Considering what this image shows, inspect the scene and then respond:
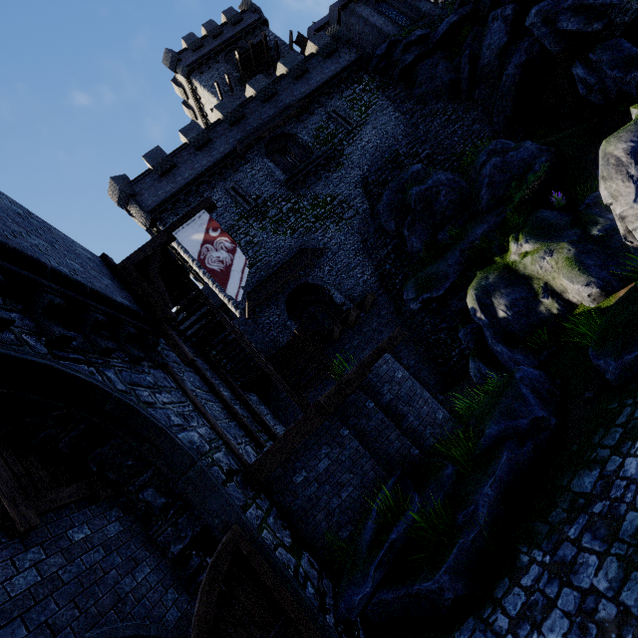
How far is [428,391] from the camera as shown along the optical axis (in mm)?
10008

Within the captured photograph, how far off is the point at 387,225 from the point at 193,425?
15460mm

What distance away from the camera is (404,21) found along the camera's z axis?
2525 cm

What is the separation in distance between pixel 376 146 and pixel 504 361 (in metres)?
17.8

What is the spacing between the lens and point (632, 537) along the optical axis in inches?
144

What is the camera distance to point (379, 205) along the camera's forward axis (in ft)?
60.7

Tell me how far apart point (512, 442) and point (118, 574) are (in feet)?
22.0

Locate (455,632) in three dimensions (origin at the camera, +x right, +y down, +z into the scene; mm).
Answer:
(2008, 4626, 4707)

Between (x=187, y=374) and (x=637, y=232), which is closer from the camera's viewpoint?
(x=637, y=232)

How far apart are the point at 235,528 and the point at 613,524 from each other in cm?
479

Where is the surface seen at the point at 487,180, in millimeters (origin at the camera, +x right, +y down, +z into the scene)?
(8078, -6600, 15250)

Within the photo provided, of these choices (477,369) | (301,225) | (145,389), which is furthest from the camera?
(301,225)

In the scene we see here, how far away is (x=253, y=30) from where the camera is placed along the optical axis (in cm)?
3284

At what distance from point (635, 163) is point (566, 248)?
432cm

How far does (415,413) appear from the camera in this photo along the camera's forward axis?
8367mm

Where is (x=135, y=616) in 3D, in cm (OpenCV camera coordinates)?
(-215, 348, 373)

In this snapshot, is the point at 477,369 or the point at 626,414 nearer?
the point at 626,414

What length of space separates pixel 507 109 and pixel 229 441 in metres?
25.3

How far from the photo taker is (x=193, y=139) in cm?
2144

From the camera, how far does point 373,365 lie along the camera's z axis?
29.0 ft

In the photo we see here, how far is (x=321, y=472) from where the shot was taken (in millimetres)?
7348

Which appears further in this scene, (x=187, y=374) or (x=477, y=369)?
(x=477, y=369)

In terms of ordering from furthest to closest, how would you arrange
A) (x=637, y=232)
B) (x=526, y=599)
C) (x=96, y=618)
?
(x=637, y=232)
(x=526, y=599)
(x=96, y=618)
